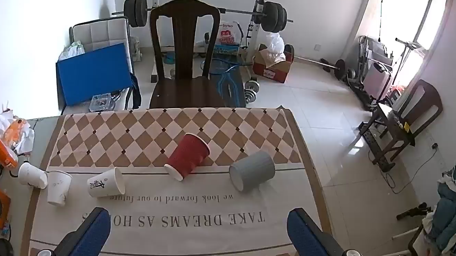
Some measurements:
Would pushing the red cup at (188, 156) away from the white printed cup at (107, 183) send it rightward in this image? yes
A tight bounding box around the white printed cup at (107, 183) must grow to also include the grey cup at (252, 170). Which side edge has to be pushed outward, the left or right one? right
